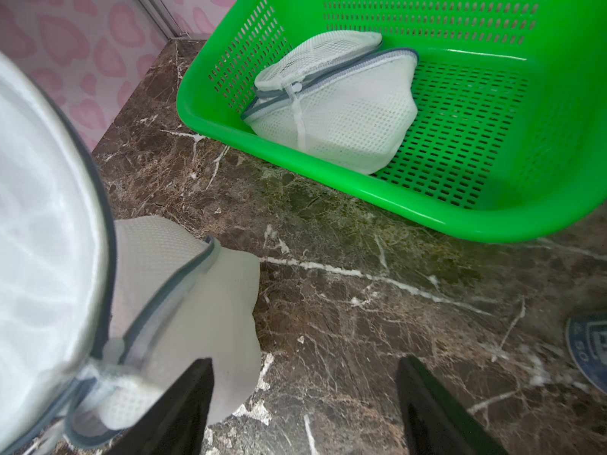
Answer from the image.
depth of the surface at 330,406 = 22.1 cm
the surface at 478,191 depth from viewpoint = 23.9 cm
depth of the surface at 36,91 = 8.2 cm
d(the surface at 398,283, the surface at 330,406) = 11.7 cm
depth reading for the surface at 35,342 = 9.7 cm
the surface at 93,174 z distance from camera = 9.0 cm
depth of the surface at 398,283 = 23.7 cm
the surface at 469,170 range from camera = 24.7 cm
